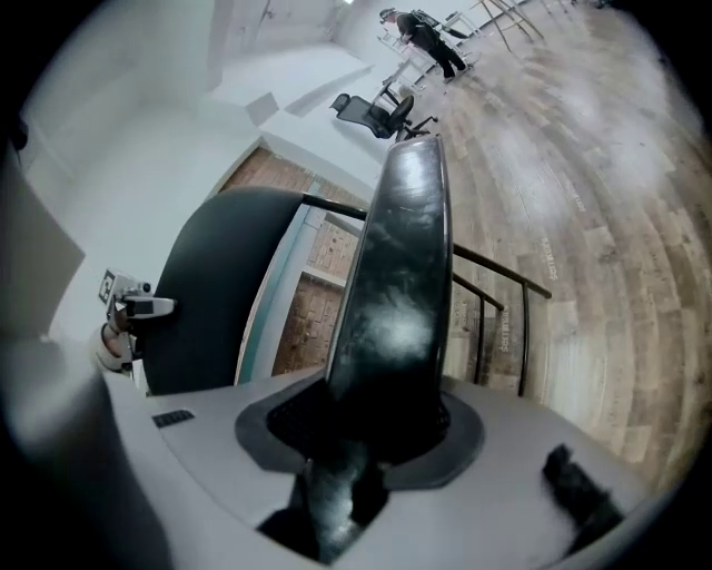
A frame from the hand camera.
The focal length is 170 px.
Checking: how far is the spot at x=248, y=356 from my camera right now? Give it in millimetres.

326 mm

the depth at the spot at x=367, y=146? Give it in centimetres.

185.1 cm

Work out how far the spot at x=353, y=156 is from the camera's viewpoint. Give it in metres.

1.410 m

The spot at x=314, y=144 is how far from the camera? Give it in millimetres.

1214 mm

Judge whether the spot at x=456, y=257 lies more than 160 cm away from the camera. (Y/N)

N

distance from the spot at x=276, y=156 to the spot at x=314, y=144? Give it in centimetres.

36.6 cm

